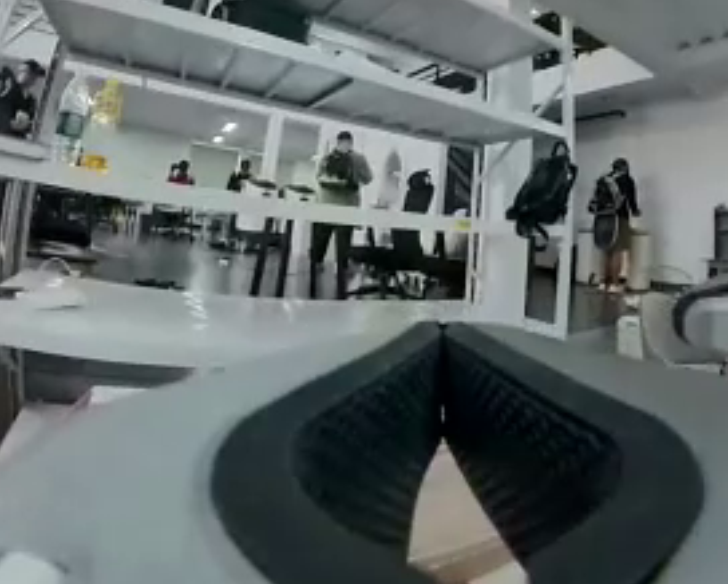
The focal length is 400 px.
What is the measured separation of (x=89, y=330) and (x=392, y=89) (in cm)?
110.9

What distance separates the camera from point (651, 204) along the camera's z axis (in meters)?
4.388

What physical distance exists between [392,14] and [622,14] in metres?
2.560

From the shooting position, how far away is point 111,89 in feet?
2.899

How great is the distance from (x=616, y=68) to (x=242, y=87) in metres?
4.419

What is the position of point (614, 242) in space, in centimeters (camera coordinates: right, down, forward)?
(312.5, -44.1, 455.8)

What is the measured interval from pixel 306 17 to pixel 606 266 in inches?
192.76

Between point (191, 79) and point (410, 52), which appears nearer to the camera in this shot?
point (191, 79)

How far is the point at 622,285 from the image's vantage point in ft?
15.011

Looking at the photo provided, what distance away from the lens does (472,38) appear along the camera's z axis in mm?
1584

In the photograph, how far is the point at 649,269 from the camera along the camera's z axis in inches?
178.26

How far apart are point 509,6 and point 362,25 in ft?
3.416

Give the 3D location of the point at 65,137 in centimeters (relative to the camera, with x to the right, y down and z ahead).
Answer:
(-73.1, -30.2, 84.2)

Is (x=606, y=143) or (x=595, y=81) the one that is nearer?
(x=595, y=81)

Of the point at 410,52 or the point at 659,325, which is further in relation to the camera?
the point at 410,52

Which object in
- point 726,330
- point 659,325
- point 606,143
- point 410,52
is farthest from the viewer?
point 606,143

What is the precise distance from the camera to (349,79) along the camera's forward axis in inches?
45.77

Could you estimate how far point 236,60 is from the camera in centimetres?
109.4

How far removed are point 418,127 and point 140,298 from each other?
1375mm

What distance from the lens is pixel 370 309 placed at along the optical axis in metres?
1.853

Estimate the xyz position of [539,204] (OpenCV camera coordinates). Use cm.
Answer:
(68.9, -31.3, 148.2)

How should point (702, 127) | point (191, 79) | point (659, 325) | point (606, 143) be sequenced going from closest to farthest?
point (659, 325) → point (191, 79) → point (702, 127) → point (606, 143)

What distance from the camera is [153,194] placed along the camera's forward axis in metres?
0.937
